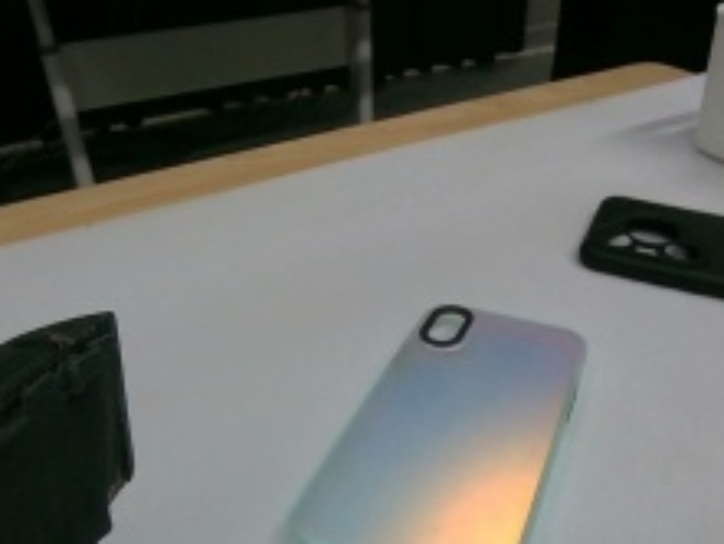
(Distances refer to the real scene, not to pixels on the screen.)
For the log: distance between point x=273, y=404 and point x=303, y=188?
19.9 centimeters
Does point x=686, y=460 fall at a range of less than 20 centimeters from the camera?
no
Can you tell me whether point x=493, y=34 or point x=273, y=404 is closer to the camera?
point x=273, y=404
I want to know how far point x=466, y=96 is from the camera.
244.9 centimeters
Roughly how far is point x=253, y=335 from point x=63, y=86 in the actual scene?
147.1 centimeters
